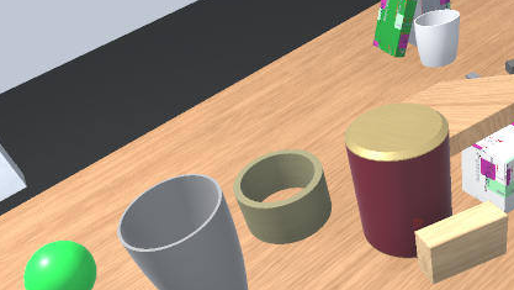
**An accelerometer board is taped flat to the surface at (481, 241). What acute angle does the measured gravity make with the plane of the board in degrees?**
0°

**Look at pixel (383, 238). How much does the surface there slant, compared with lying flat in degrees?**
90°

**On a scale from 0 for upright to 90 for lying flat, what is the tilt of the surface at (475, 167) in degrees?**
0°

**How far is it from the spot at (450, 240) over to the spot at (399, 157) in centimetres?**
7.3 centimetres

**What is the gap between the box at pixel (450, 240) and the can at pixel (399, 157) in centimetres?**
0.4 centimetres

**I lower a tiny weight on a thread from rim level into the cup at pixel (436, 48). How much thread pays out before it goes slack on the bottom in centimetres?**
5.7 centimetres

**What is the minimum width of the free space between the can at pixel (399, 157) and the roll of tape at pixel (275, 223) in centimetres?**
3.6 centimetres

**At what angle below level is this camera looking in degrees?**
31°

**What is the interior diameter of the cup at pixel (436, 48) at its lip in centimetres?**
5.3 centimetres

